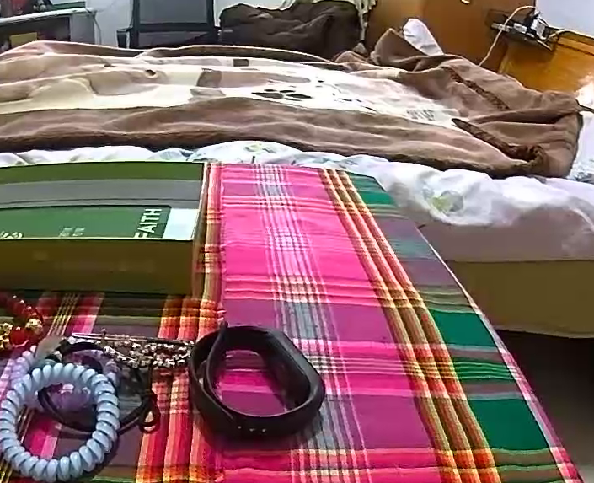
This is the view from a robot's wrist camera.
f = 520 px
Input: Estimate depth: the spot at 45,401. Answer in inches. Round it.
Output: Approximately 8 in.
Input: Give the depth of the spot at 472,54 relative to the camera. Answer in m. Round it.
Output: Approximately 2.08 m.
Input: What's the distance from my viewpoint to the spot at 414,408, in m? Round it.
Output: Approximately 0.23 m.
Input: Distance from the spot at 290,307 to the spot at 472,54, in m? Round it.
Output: Approximately 2.14 m.
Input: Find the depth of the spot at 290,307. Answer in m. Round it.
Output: Approximately 0.30 m.
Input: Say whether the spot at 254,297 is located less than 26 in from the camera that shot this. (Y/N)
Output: Y.
